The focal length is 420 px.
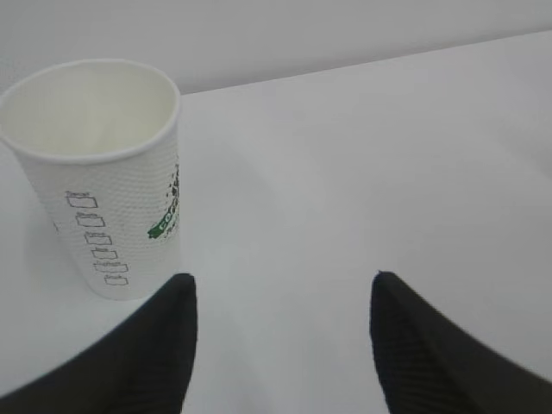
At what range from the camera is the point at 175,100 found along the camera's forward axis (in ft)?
0.667

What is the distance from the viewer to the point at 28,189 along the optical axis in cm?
32.2

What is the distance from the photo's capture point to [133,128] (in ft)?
0.816

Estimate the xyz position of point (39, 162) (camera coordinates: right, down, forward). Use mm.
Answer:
(-94, -12, 170)

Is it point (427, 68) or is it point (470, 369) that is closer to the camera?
point (470, 369)

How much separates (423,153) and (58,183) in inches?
11.89

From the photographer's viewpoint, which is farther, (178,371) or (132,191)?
(132,191)

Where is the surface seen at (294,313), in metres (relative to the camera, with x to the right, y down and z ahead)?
(0.011, 0.071, 0.249)

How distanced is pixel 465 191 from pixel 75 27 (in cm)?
36.4

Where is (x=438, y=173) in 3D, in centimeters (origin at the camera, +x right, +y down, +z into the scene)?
(13.7, -1.6, 35.9)

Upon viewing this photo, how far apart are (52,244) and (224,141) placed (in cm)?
16.3

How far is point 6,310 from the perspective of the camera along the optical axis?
244mm

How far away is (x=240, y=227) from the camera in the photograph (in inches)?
11.88

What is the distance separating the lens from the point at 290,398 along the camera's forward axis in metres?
0.212

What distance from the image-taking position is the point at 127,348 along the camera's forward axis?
7.9 cm

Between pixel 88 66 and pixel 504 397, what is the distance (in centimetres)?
23.6

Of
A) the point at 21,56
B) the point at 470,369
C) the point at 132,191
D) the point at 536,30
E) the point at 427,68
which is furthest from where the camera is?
the point at 536,30

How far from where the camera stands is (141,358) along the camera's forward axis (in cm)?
7.7

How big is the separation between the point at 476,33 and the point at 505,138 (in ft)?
0.883

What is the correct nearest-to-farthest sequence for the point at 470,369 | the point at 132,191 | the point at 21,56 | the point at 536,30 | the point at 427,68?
the point at 470,369, the point at 132,191, the point at 21,56, the point at 427,68, the point at 536,30

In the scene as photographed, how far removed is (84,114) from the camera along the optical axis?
0.792 ft

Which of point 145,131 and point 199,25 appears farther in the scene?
point 199,25

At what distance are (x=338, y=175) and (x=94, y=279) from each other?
0.200 meters
